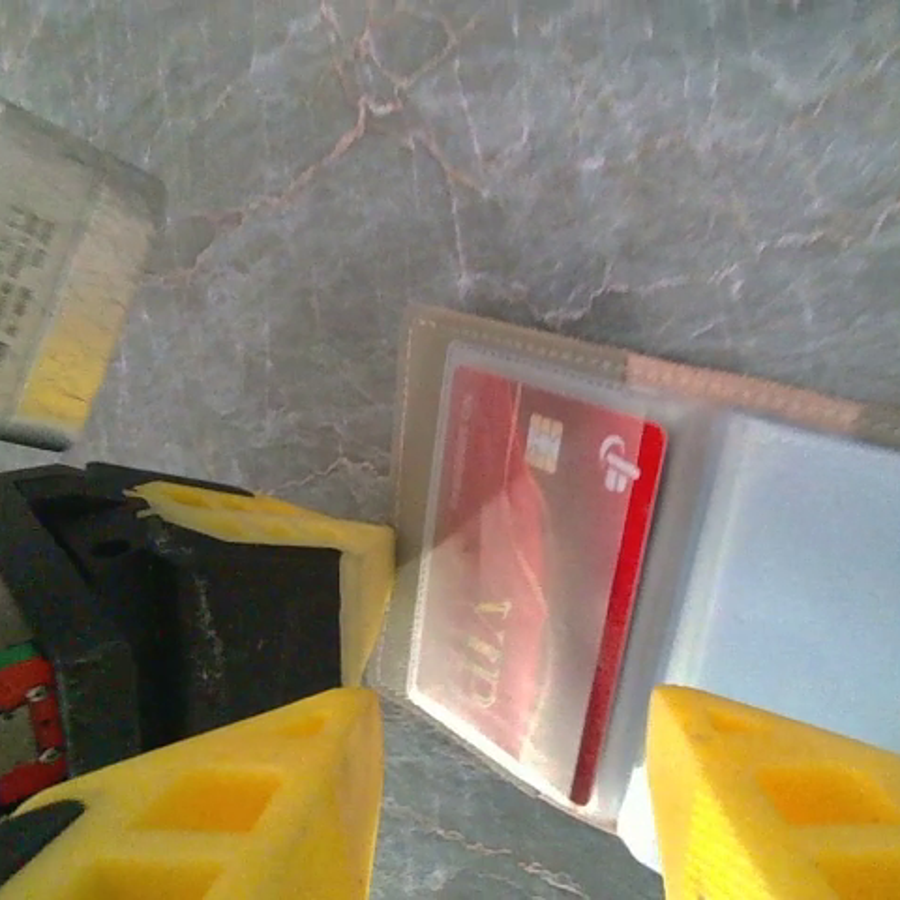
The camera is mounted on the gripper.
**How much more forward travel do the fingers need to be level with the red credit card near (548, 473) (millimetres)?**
65

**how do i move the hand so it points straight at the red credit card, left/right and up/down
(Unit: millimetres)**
right: 7, then up: 1

